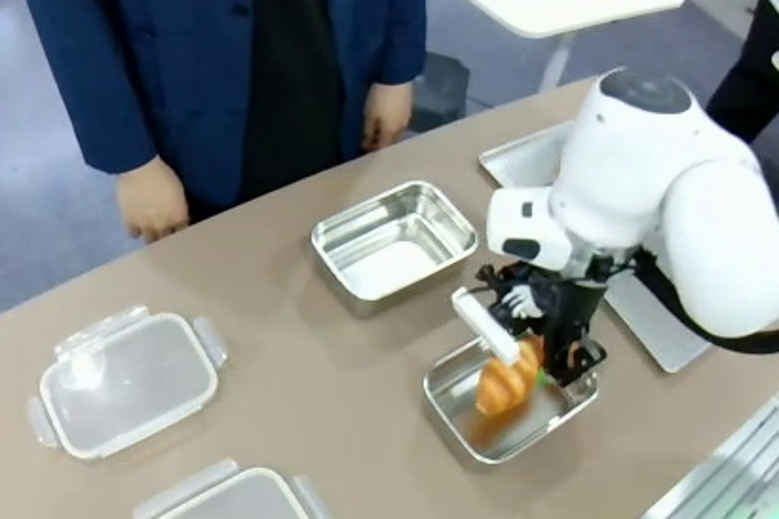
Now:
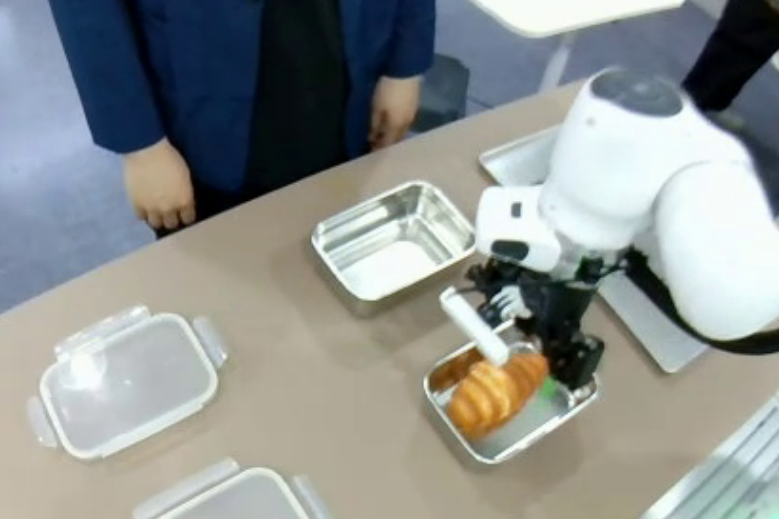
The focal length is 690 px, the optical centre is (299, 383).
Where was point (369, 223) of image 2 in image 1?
[369, 223]
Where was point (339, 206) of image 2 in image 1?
[338, 206]
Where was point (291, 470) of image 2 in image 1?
[291, 470]
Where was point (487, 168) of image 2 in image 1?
[487, 168]
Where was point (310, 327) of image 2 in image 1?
[310, 327]
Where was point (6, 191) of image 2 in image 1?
[6, 191]
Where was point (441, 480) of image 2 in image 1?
[442, 480]
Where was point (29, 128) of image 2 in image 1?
[29, 128]
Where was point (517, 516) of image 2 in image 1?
[518, 516]
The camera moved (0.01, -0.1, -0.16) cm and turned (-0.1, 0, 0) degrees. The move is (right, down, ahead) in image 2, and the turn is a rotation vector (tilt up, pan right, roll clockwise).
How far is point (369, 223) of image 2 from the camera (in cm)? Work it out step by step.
Match in image 1: (369, 223)
Lens distortion: small
Without the rotation = (369, 223) rotated by (0.1, 0, 0) degrees = (369, 222)
Shift in y = 222 - 223 = -1 px, too small to triangulate
Estimated depth ≈ 85.3 cm
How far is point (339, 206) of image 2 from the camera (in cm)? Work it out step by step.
Match in image 1: (338, 206)
Lens distortion: small
Without the rotation = (338, 206) rotated by (0.1, 0, 0) degrees = (338, 205)
Shift in x = 338 - 339 = -1 px, too small to triangulate
Estimated depth ≈ 89.3 cm
